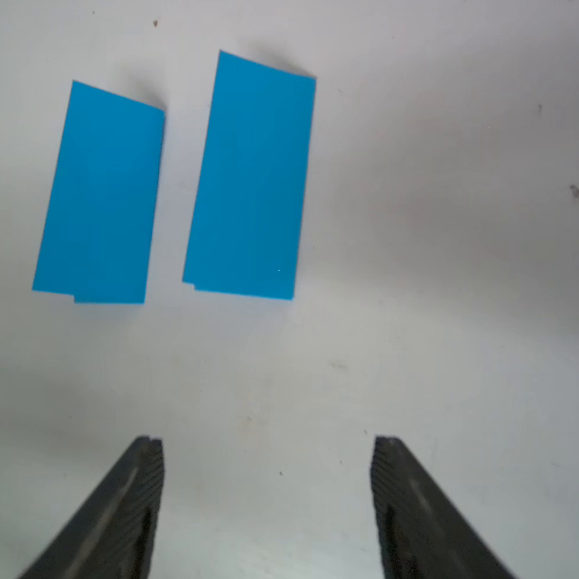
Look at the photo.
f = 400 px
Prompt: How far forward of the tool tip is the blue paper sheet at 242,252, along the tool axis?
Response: 0.113 meters.

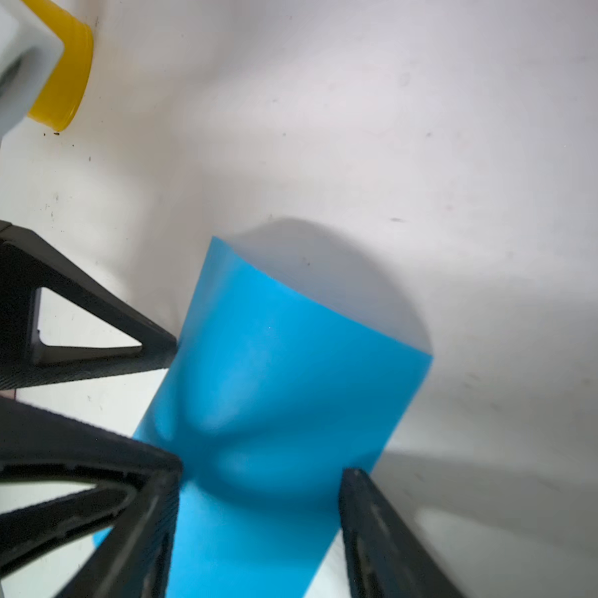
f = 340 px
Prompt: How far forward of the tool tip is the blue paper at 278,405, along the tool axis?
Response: 0.016 meters.

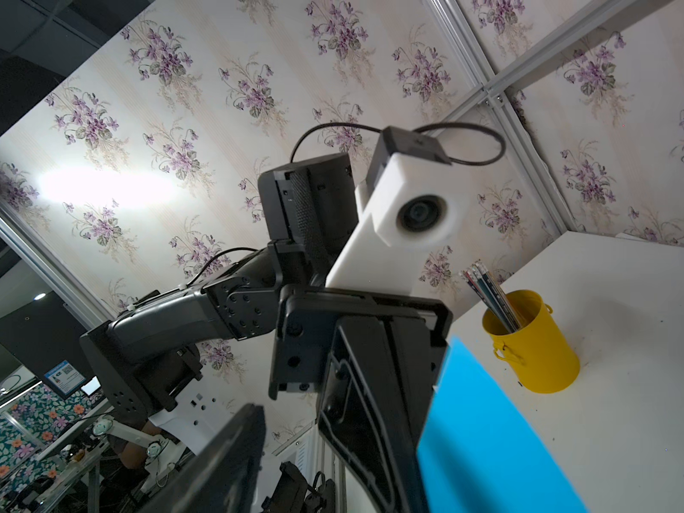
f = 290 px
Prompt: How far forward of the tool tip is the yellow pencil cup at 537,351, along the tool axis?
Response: 0.247 meters.

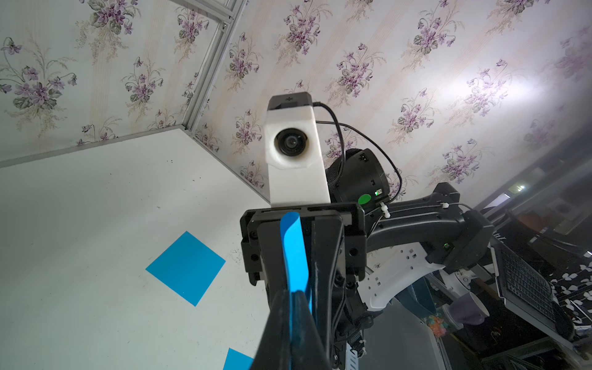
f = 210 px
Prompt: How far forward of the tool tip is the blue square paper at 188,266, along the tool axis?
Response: 0.266 meters.

